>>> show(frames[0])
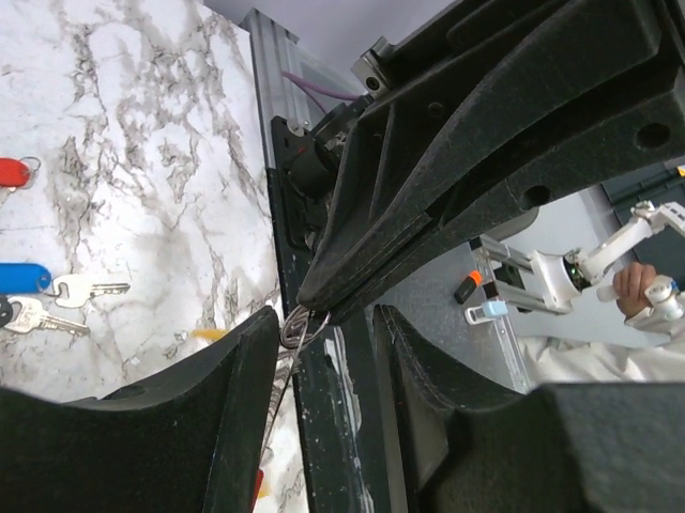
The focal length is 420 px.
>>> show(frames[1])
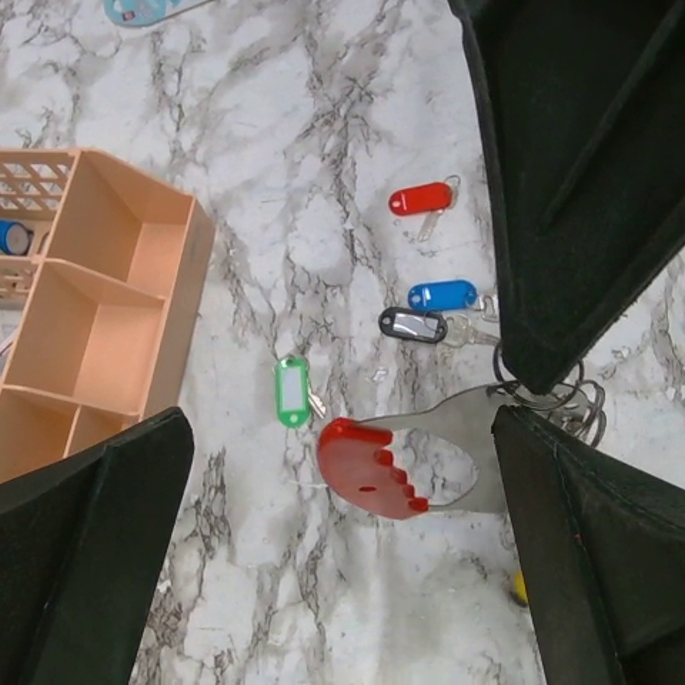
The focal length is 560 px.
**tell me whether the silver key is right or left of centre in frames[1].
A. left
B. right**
B.

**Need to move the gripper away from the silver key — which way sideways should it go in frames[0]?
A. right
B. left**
A.

